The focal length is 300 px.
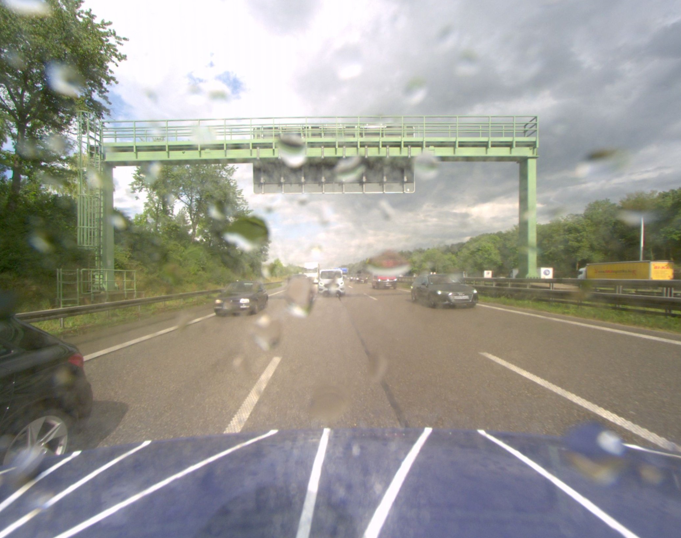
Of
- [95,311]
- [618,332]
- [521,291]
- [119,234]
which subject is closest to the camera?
[618,332]

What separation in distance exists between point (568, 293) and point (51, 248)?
76.0ft

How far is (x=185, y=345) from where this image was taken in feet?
23.9

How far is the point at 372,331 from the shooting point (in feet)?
28.3

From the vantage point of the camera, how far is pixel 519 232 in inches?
588

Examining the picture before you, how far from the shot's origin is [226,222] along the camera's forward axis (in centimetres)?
3647

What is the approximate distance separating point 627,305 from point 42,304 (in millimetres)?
20343

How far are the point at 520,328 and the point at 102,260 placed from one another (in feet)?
56.0

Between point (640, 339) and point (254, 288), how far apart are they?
494 inches

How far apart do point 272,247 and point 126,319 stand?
4570 centimetres

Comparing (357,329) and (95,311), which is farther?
(95,311)

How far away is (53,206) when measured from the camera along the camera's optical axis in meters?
16.7

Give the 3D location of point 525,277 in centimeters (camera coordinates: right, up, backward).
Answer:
(862, -44, -1454)

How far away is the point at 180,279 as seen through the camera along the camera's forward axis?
76.0 ft

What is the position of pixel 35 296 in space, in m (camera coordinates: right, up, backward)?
(-12.55, -1.16, -11.68)

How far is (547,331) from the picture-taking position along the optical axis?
26.8 feet

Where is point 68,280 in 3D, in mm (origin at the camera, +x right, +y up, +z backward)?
(-13190, -585, -13870)

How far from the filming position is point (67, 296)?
13.1 meters

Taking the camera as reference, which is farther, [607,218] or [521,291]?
[607,218]

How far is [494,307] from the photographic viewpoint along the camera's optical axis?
13.1 meters

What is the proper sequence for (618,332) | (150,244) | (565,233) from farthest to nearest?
(565,233)
(150,244)
(618,332)

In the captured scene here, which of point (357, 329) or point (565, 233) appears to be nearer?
point (357, 329)

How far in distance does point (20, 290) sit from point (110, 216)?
4663 millimetres
